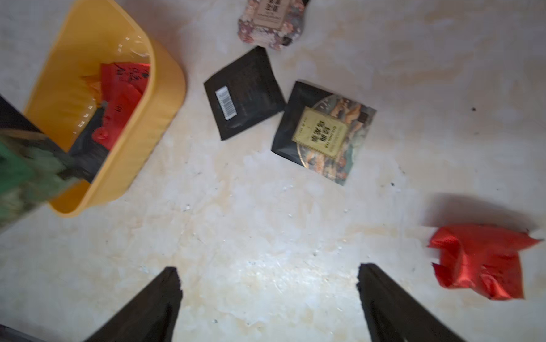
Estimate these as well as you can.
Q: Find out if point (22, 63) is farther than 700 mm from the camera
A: nope
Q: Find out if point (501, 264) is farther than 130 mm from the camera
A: yep
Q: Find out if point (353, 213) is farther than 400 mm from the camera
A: nope
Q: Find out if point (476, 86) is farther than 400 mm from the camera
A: nope
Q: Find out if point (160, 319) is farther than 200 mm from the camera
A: nope
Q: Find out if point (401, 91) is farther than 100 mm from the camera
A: yep
